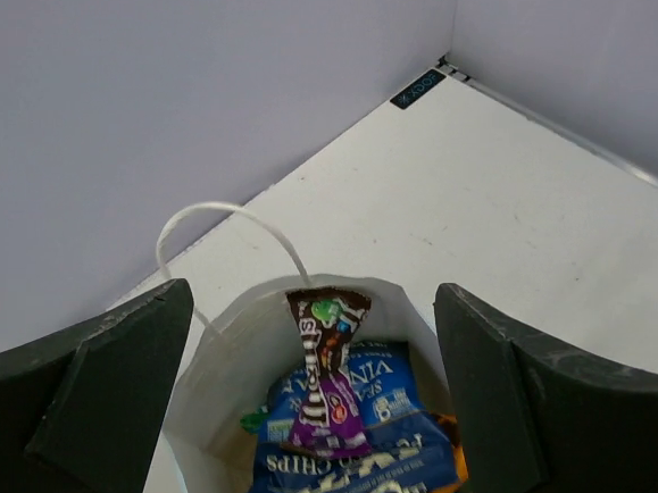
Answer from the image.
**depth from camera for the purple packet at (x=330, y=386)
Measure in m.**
0.299 metres

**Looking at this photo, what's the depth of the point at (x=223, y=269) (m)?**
0.616 metres

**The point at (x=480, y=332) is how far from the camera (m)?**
0.105 metres

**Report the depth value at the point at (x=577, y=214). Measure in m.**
0.602 metres

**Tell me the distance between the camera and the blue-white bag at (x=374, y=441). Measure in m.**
0.272 metres

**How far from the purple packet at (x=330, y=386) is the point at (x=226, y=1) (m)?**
0.396 metres

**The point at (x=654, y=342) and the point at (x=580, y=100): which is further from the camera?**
the point at (x=580, y=100)

